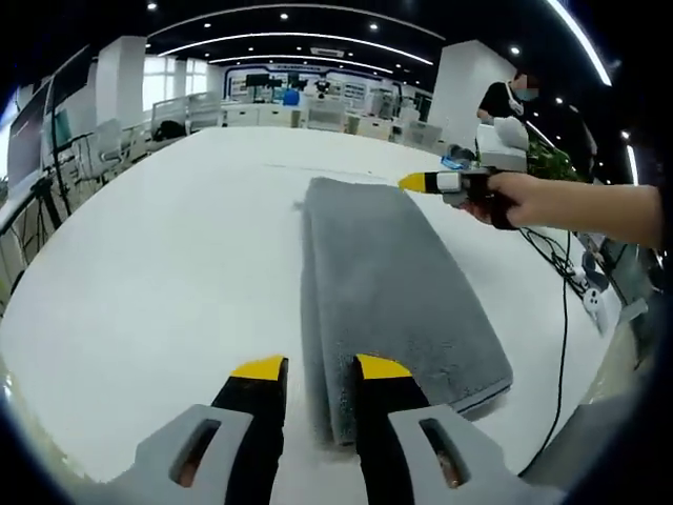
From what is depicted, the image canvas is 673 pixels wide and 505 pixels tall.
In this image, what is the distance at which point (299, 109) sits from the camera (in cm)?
235.1

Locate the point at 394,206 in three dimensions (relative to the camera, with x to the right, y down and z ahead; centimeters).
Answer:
(9.7, -7.4, 32.5)

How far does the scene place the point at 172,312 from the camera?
15.9cm

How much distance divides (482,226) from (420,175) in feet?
0.81

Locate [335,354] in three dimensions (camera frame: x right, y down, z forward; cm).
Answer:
(0.3, 6.7, 14.2)

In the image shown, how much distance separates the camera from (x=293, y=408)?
0.12 metres

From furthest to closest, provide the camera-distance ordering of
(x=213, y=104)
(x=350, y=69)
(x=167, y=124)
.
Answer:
1. (x=350, y=69)
2. (x=213, y=104)
3. (x=167, y=124)

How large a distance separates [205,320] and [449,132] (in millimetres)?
3789

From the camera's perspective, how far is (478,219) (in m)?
0.25

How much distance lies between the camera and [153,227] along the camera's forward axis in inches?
9.45

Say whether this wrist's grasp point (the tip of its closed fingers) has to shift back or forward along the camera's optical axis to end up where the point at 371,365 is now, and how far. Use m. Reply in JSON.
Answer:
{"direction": "back", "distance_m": 0.026}

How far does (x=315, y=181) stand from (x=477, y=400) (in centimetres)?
37.1

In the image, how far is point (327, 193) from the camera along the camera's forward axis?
1.093 ft

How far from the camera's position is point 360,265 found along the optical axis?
0.705ft

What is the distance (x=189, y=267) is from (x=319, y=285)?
0.14 metres

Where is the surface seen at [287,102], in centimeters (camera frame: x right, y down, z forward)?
(-65.1, -229.9, 274.0)

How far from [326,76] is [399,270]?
6.55 m

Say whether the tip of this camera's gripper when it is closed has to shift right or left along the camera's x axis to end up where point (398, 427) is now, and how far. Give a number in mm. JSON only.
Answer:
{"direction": "right", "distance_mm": 23}

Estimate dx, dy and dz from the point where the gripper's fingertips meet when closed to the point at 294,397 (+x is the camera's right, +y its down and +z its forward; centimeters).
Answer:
(-2.2, 4.8, 0.7)

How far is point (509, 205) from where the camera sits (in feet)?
0.66

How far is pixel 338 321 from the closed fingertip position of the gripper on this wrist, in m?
0.04

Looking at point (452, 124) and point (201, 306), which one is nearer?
point (201, 306)

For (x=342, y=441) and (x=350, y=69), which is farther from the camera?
(x=350, y=69)

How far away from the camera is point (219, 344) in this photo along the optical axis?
15.0 cm

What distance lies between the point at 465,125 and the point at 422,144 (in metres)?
0.90

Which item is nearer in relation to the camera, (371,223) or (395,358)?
(395,358)

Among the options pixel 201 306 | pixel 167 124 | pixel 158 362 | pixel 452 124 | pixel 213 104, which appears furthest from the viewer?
pixel 452 124
